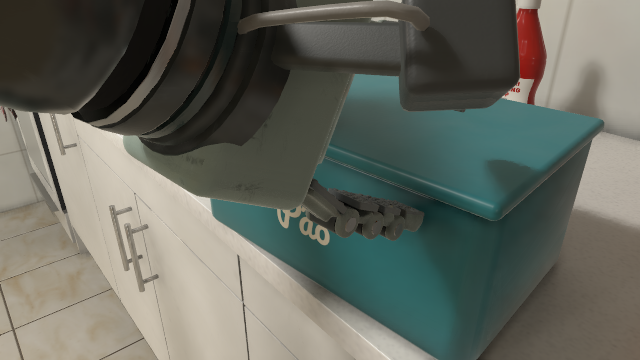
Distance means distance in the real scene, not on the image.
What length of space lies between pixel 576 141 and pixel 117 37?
33.5 cm

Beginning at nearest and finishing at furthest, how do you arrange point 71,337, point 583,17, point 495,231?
point 495,231
point 583,17
point 71,337

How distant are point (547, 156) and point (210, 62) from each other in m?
0.269

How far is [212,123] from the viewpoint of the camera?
125 millimetres

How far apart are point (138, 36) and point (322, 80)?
65 millimetres

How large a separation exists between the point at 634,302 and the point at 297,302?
11.49 inches

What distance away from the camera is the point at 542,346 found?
345mm

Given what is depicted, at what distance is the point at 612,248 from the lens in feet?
1.501

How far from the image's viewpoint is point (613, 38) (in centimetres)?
70.1

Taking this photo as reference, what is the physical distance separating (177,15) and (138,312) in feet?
4.453

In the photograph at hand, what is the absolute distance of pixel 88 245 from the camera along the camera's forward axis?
1695mm

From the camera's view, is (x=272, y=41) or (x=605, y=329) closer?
(x=272, y=41)

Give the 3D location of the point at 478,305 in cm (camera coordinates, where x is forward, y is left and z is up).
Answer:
(29.8, -10.4, -8.2)

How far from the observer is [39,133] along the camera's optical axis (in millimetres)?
1741

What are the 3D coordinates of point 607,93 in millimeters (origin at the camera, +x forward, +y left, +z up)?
(729, -463, 139)

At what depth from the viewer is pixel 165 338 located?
3.676ft

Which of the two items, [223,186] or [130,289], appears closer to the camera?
[223,186]

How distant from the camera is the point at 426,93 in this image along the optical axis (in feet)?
0.321

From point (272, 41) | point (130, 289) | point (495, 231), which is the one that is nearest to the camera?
point (272, 41)

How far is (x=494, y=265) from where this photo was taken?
0.939ft

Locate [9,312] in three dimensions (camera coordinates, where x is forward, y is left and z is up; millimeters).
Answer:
(1659, 1137, -485)

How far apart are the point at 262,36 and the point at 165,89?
0.029 m
